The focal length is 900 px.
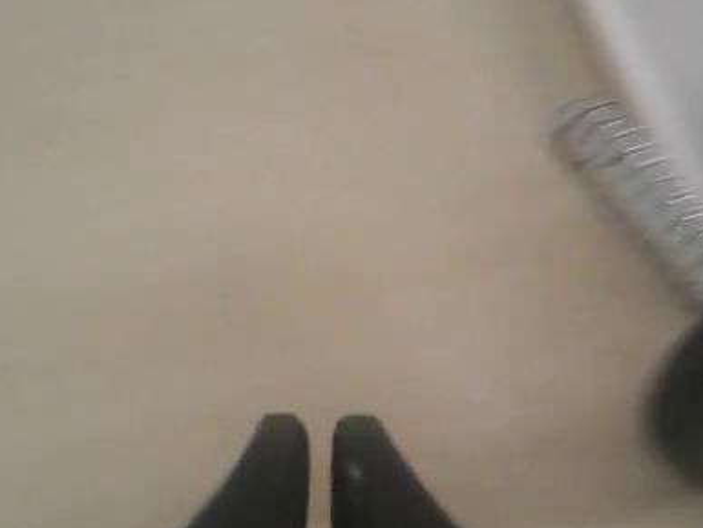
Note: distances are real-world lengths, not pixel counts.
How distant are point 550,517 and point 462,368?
5.7cm

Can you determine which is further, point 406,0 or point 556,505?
point 406,0

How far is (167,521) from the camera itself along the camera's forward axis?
28.3cm

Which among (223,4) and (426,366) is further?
(223,4)

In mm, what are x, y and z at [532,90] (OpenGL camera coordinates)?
(75, 72, -376)

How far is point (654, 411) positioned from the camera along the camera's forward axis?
0.768 ft

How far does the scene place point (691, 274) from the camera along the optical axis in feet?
1.06

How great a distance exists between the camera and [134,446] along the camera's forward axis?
297 millimetres

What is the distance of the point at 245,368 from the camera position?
31.1cm

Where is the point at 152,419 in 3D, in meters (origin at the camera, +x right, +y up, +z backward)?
(-0.067, -0.052, -0.302)

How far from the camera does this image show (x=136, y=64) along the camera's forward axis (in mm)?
392

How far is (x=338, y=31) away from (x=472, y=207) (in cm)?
11.1

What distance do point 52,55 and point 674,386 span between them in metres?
0.30

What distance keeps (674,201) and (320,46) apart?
6.36 inches

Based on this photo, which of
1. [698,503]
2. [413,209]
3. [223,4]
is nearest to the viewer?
[698,503]

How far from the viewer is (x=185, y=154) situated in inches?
14.34

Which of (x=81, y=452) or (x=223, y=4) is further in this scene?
(x=223, y=4)

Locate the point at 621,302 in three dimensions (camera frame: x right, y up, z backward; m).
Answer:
(0.095, -0.013, -0.318)

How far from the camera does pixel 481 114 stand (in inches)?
14.54

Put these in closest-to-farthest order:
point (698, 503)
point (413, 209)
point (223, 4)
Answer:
1. point (698, 503)
2. point (413, 209)
3. point (223, 4)

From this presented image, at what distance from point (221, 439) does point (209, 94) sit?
15.6 cm

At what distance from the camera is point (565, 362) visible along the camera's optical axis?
0.31 metres

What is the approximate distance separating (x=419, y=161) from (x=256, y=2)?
0.387 ft
